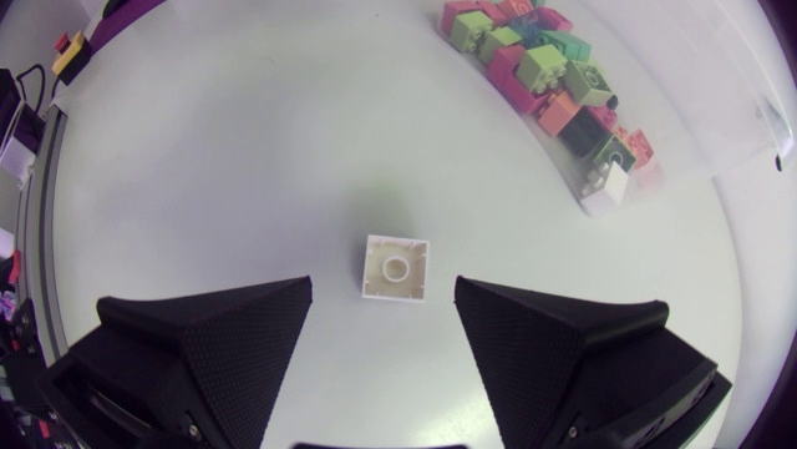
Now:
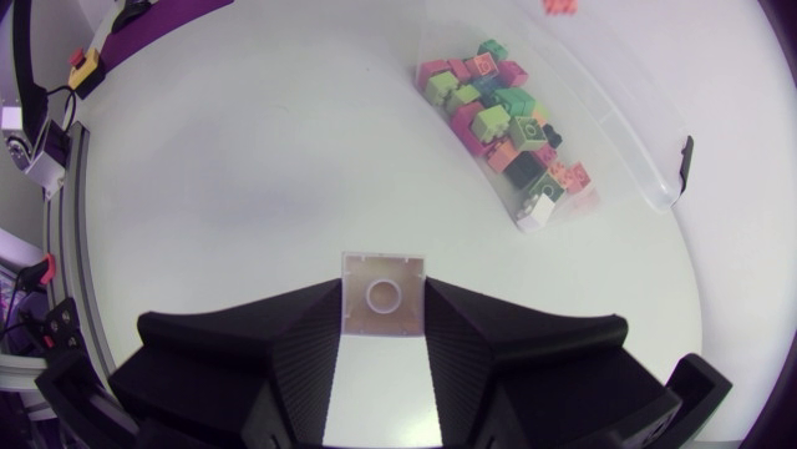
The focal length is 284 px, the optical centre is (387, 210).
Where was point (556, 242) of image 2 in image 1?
[623, 227]
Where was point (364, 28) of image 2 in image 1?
out of view
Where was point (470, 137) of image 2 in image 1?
[515, 87]
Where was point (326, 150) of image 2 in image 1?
[324, 106]
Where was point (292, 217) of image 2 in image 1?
[272, 196]
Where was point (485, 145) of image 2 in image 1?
[536, 96]
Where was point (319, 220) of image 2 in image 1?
[311, 198]
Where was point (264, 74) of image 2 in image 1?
[252, 31]
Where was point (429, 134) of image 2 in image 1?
[460, 86]
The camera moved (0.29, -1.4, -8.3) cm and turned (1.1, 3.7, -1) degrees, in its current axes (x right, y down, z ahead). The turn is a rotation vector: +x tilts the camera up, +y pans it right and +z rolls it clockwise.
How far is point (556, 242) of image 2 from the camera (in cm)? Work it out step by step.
Match in image 1: (623, 227)
Lens distortion: too large to triangulate
Estimated depth ≈ 28.1 cm
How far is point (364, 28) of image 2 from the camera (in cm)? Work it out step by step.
Match in image 1: out of view, so can't triangulate
Estimated depth ≈ 36.4 cm
